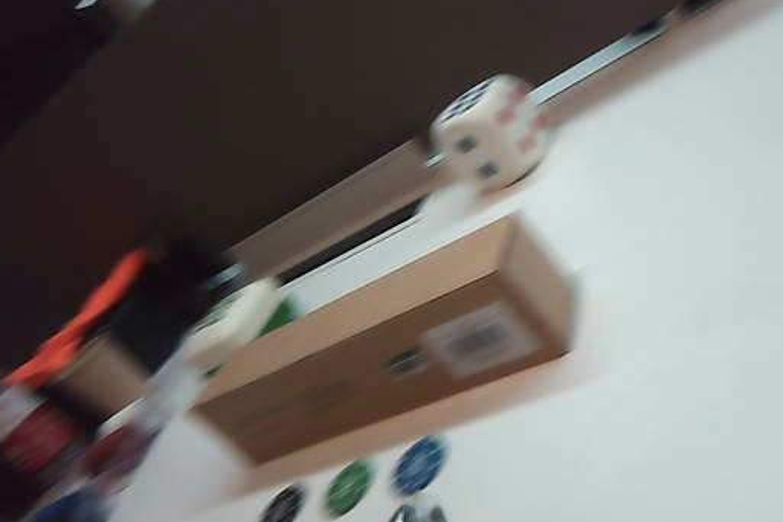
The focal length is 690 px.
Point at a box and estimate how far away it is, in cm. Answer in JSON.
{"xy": [470, 315], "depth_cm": 38.9}
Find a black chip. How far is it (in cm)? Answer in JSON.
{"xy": [284, 507], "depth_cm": 45.3}
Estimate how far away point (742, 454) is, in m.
0.271
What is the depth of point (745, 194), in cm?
40.6
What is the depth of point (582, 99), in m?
0.706
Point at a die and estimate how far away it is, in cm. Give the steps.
Pixel: (492, 133)
Edge pixels: (448, 163), (538, 106)
Size in pixels = sqrt((538 - 448)**2 + (163 - 106)**2) = 107 px
True size ~ 10.4 cm
Depth = focal length * true size / size in pixels = 690 * 10.4 / 107 = 67.1 cm
